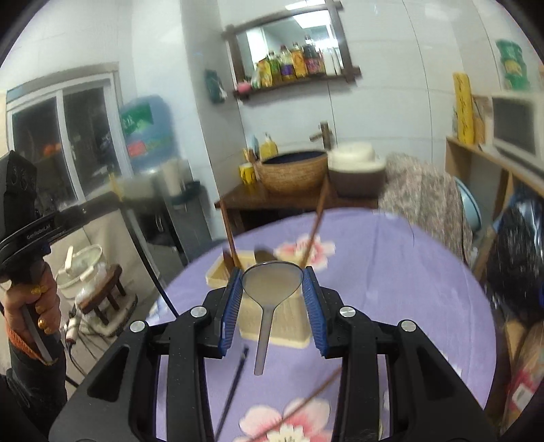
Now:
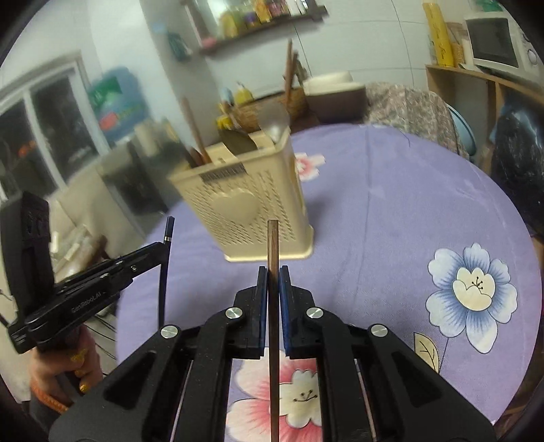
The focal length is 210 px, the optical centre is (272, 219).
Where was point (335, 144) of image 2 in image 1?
[347, 232]
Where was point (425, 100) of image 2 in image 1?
[439, 184]
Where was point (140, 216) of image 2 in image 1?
[152, 244]
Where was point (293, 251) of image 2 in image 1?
[294, 338]
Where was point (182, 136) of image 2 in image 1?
[204, 179]
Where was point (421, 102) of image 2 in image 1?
[435, 186]
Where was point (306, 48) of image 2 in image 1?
[336, 110]
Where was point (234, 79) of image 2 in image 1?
[262, 129]
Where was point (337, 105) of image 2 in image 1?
[356, 183]
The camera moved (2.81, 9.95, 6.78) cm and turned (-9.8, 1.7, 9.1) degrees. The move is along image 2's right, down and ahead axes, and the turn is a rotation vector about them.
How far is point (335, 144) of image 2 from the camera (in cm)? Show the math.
Match in image 1: (347, 232)
Lens distortion: too large to triangulate
Depth by eye ≈ 49.8 cm
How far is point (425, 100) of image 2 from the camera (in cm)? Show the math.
Match in image 1: (439, 184)
Lens distortion: too large to triangulate
Depth by eye ≈ 51.7 cm
